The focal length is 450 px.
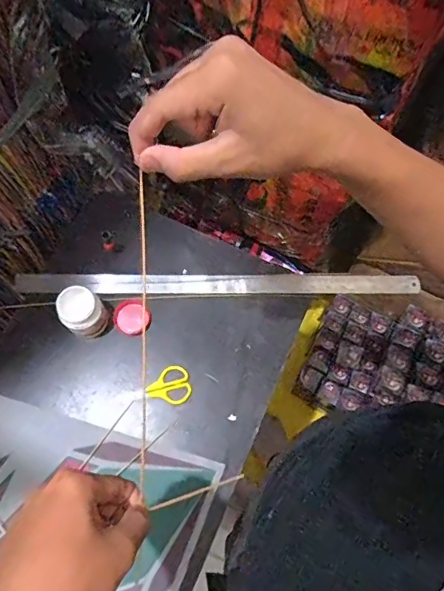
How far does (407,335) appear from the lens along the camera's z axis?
46.55 inches

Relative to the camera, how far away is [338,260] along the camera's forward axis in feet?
3.48

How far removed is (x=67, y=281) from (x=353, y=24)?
50.9 cm

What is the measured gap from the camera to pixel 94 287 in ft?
2.29

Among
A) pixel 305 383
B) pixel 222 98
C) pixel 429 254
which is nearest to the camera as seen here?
pixel 222 98

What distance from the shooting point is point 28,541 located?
271mm

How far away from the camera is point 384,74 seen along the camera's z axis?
518 mm

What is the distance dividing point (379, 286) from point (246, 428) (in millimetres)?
308

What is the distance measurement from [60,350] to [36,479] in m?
0.17

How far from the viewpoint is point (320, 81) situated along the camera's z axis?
56.9cm

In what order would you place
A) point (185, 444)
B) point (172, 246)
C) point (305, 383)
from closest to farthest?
point (185, 444), point (172, 246), point (305, 383)

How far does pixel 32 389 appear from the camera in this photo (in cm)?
64.3

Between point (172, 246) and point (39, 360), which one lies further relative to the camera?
point (172, 246)

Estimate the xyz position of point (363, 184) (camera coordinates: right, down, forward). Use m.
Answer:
(0.099, -0.078, 0.318)

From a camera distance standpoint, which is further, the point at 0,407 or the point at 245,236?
the point at 245,236

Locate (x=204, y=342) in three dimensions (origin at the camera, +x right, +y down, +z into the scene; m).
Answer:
(-0.026, 0.069, 0.671)

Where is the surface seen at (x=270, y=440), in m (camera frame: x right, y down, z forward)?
(0.135, 0.408, 1.273)

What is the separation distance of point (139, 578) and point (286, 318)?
15.66 inches

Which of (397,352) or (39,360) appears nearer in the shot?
(39,360)

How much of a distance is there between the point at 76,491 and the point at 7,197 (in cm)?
54.7

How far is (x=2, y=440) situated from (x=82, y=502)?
0.39m

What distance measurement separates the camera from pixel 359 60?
0.51m

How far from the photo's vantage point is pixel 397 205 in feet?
1.08
